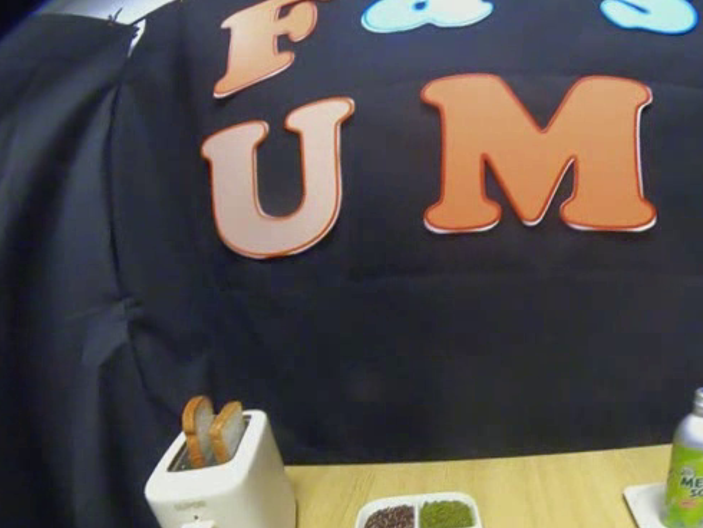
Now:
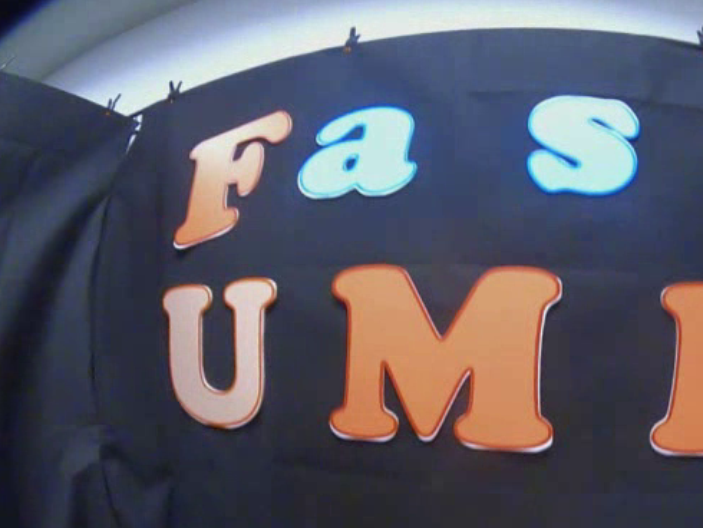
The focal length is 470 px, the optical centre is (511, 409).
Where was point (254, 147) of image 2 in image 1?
[303, 5]
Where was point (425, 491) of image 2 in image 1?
[530, 280]
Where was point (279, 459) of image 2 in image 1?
[358, 275]
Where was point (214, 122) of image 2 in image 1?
[243, 1]
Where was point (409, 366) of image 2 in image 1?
[511, 157]
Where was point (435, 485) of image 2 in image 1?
[541, 272]
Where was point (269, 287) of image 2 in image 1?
[345, 104]
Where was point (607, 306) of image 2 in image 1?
[690, 112]
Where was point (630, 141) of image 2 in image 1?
[687, 1]
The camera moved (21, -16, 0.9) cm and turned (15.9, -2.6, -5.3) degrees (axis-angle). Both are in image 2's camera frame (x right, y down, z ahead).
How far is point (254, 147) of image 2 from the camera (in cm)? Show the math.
Same point in image 1: (303, 5)
Lens distortion: too large to triangulate
Depth by eye: about 65.8 cm
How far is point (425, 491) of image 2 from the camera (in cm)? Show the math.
Same point in image 1: (530, 280)
Lens distortion: too large to triangulate
Depth by eye: about 73.0 cm
